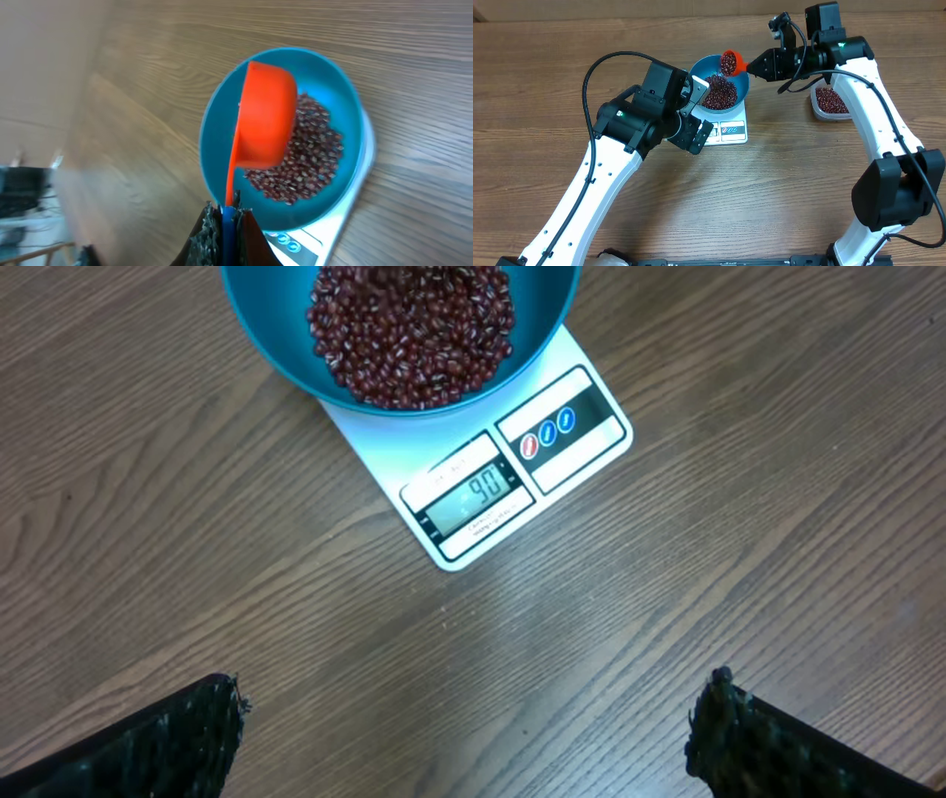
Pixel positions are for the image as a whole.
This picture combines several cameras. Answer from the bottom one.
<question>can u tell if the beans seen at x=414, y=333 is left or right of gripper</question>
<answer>left</answer>
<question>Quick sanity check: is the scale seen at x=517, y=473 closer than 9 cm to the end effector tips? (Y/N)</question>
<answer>N.</answer>
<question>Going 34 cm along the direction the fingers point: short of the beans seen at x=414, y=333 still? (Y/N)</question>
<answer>N.</answer>
